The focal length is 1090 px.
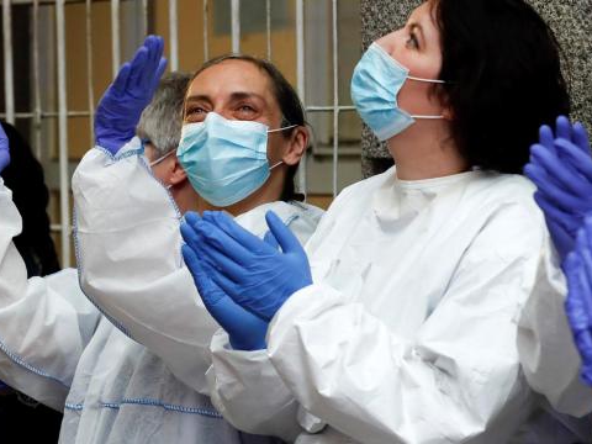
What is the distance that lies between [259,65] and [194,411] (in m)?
1.04

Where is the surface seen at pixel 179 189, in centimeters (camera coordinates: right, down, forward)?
(-36, -10, 333)

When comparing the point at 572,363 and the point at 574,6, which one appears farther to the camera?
the point at 574,6

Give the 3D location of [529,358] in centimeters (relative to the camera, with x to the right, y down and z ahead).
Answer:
(43, 25, 202)

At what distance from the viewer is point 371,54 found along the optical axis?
2.59 m

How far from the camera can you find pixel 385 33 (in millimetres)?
3193

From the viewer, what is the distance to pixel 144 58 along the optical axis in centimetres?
282

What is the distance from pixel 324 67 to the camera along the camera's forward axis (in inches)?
163

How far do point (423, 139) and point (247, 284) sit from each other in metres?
0.60

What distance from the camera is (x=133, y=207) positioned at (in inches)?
110

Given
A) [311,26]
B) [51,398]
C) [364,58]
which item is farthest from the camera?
[311,26]

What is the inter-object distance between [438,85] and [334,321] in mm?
689

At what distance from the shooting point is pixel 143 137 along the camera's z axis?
11.0 ft

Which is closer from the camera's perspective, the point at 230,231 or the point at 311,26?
the point at 230,231

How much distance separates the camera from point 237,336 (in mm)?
2358

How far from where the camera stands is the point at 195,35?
14.0 ft

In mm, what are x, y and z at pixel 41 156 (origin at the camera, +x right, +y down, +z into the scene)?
(-1095, -284, 4686)

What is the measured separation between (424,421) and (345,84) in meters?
2.18

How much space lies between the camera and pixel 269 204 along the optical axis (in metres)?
3.09

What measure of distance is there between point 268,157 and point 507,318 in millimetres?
1153

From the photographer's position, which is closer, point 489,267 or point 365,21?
point 489,267

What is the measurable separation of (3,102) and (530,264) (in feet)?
10.8

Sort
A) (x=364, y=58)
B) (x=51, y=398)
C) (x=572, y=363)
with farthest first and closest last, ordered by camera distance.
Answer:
(x=51, y=398)
(x=364, y=58)
(x=572, y=363)
